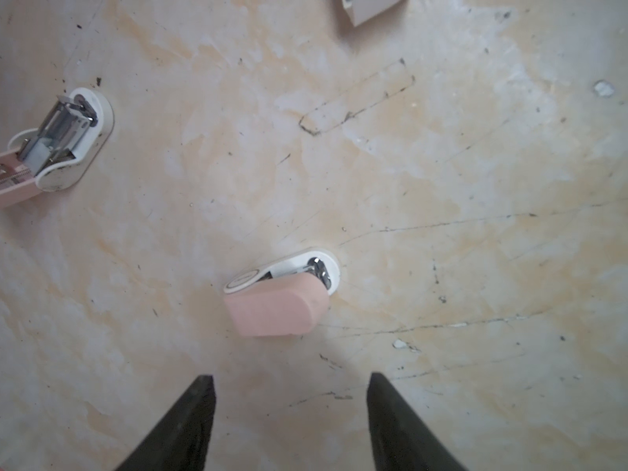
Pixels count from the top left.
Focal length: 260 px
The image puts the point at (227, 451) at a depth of 213 millimetres.
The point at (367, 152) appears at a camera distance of 138 millimetres.
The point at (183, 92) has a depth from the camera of 146 millimetres.
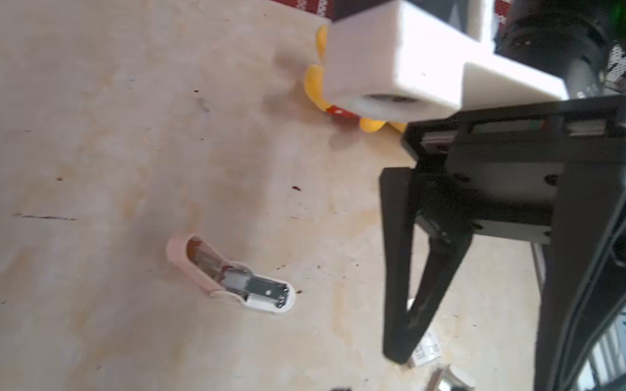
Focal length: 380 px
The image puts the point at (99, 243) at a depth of 367 millimetres.
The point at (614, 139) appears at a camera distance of 108 millimetres.
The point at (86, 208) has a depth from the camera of 381 millimetres.
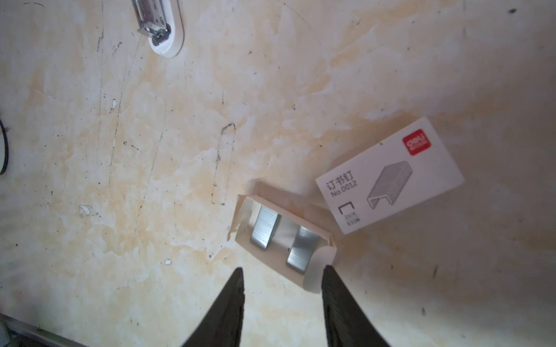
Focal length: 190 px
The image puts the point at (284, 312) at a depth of 132 millimetres.
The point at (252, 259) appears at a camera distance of 137 millimetres.
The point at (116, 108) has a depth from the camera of 177 millimetres.
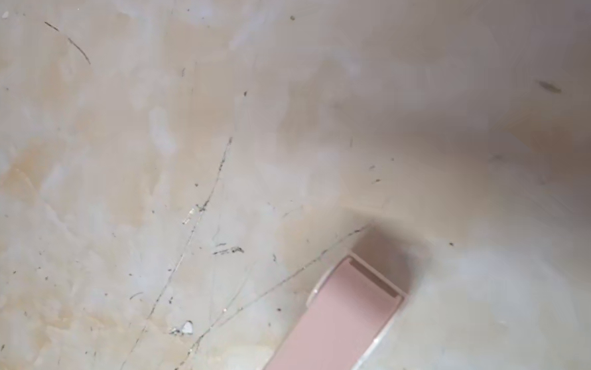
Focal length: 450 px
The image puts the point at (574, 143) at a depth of 162 millimetres.
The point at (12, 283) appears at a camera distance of 263 millimetres.
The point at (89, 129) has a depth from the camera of 237 millimetres.
